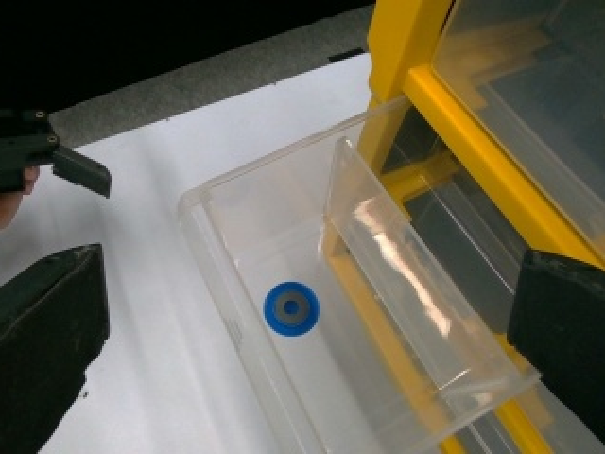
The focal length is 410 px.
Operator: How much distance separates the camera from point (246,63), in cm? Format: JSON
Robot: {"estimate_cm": 137.5}
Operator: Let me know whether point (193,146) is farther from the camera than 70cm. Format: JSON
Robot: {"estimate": false}
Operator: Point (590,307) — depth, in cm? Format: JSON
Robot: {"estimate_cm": 7.3}
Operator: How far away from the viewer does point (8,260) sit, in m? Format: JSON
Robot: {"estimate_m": 0.342}
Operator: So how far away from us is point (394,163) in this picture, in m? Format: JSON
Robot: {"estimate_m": 0.238}
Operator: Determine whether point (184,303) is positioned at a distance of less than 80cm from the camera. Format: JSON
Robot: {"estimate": true}
